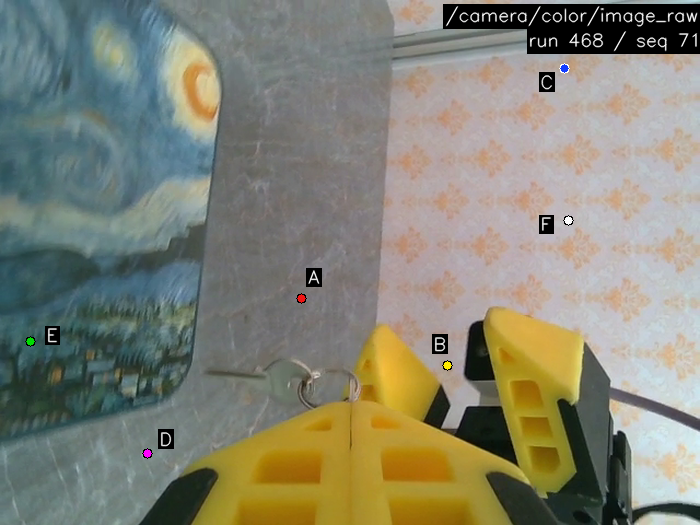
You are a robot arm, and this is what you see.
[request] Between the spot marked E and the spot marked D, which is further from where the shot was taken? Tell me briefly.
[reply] The spot marked D is the farther one.
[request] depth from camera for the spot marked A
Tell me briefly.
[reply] The depth is 41.1 cm.
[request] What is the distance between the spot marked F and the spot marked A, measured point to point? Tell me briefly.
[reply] They're about 44.4 cm apart.
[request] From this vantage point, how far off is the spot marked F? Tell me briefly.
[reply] That's 63.3 cm.
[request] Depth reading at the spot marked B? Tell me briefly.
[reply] I'd estimate 66.2 cm.
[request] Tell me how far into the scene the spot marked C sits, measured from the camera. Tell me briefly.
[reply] About 65.7 cm from the camera.
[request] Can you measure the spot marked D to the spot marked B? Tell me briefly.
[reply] ~50.5 cm
